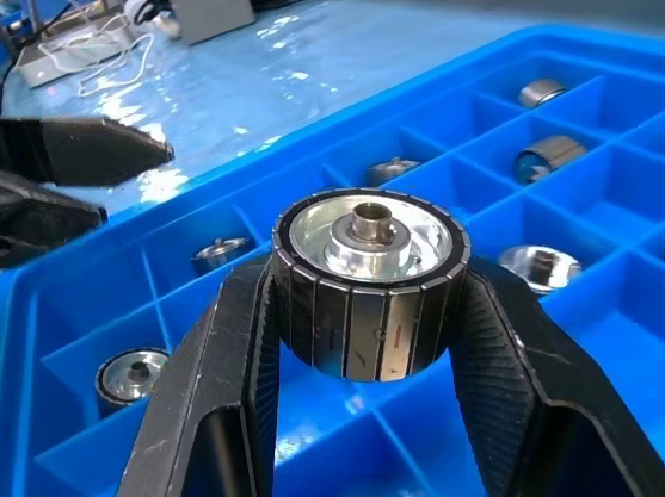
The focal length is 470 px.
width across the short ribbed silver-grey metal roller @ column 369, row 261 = 0.032 metres
